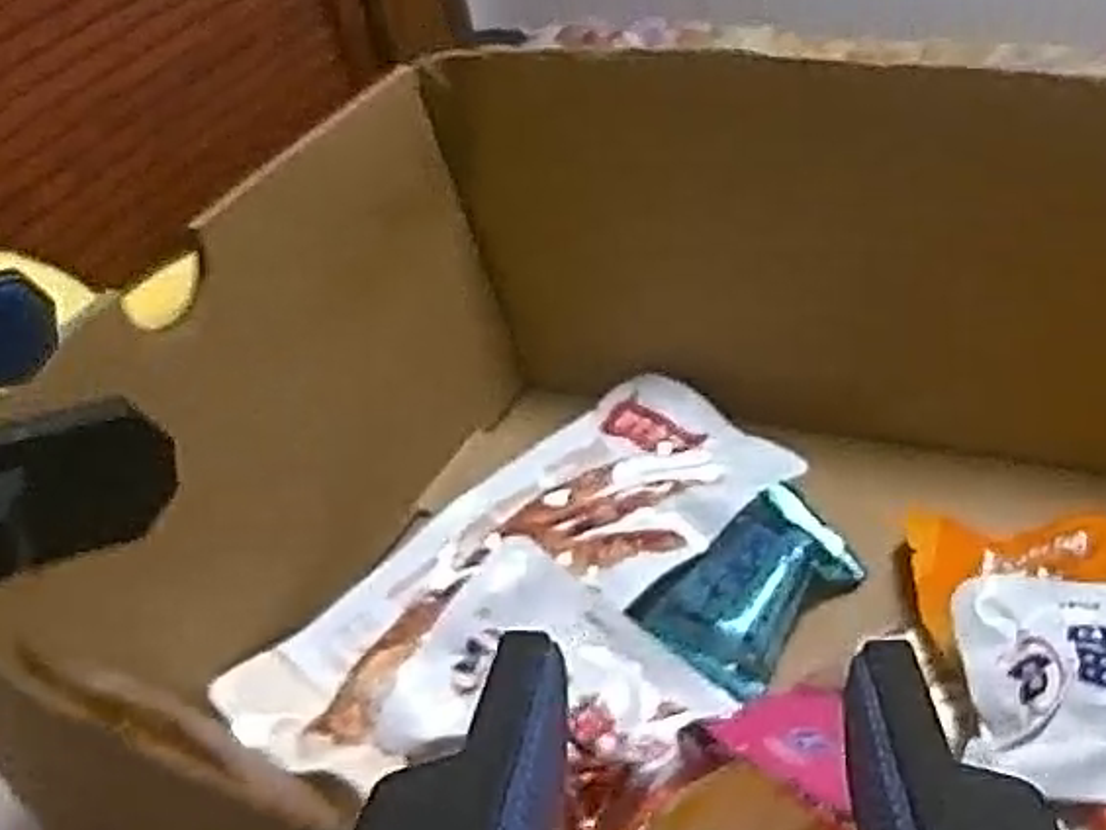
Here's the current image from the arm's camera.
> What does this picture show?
It shows a gripper's dark fingers over an open cardboard box with colourful wrapped packets inside.
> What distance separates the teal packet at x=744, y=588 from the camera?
12.2 inches
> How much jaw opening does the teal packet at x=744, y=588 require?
1.3 inches
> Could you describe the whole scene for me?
An open brown cardboard box holds an assortment of shiny wrapped packets, including white, teal, pink and orange ones. Two dark gripper fingers reach in from the bottom of the view, and another dark, rounded-off piece pokes in at the left. Behind the box at the upper left is a reddish-brown surface that looks like wood.
